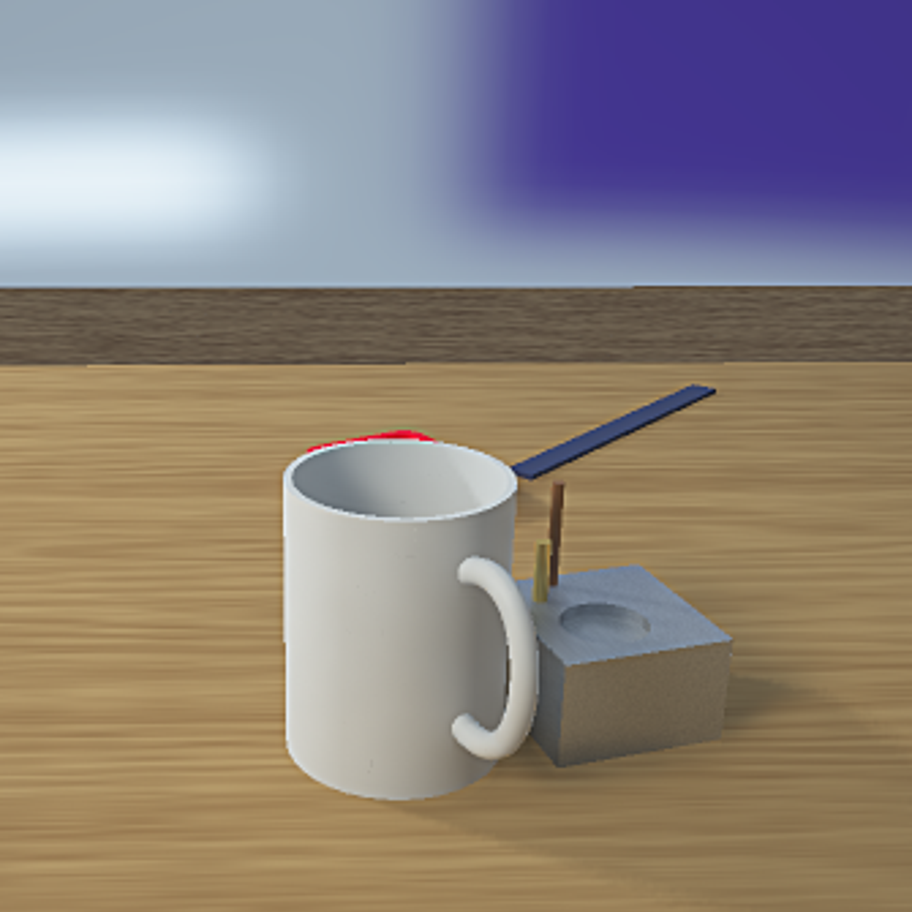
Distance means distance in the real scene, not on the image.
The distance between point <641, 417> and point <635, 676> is 43 cm.
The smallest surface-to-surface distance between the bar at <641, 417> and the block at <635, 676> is 22 cm.
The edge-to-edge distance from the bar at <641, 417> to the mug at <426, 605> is 26 cm.
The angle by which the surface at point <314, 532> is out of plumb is 0 degrees.
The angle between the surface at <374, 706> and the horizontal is 90 degrees.
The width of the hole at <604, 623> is 4 cm.
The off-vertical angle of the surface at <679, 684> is 0 degrees.
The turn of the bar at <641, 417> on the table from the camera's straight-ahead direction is 36 degrees.
